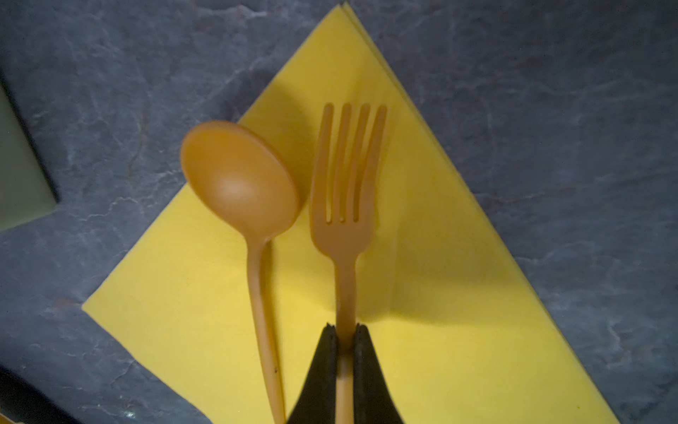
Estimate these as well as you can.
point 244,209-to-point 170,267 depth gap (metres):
0.03
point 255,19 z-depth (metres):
0.08
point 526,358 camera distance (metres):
0.10
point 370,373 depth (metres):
0.07
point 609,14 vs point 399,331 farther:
point 399,331
